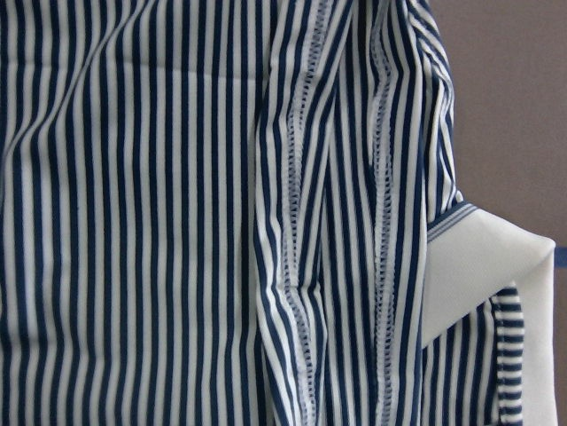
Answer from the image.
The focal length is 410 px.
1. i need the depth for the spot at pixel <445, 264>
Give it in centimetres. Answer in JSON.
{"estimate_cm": 17.0}
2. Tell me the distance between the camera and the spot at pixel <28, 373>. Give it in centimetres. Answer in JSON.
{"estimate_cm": 15.8}
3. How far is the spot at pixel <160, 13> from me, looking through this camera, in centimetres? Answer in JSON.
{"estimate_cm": 16.4}
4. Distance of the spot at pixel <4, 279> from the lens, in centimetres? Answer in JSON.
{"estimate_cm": 15.6}
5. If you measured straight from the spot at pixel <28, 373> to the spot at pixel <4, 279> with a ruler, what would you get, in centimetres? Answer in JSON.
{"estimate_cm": 3.8}
